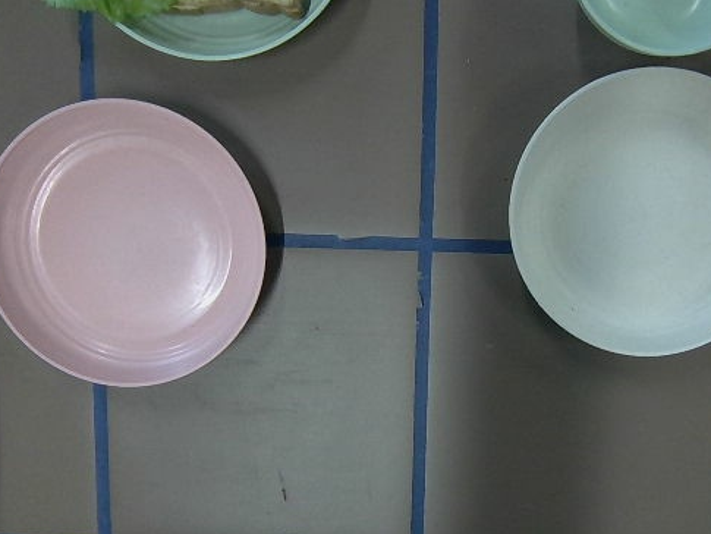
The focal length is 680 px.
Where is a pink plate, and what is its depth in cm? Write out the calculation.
Position in the image: (122, 229)
Edges: (123, 100), (123, 385)
Size in the image = 385 − 100 = 285 px
Actual size ≈ 20.0 cm
Distance = focal length × actual size / size in the image = 680 × 20.0 / 285 = 47.7 cm
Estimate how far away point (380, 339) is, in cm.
51.1
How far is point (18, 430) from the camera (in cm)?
51.6
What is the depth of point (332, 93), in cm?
48.6
